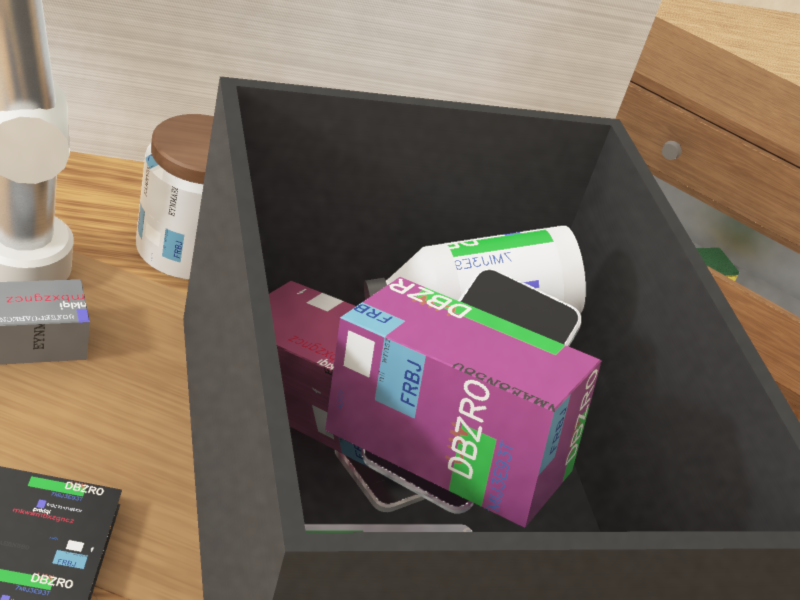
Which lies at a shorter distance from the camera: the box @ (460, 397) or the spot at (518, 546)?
the spot at (518, 546)
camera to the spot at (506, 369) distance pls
about 0.627 meters
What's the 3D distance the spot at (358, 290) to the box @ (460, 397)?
about 0.325 meters
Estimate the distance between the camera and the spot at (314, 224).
about 0.889 meters
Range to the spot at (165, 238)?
about 0.950 meters
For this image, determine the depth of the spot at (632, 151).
about 0.856 meters
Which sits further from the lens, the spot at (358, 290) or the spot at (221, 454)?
the spot at (358, 290)
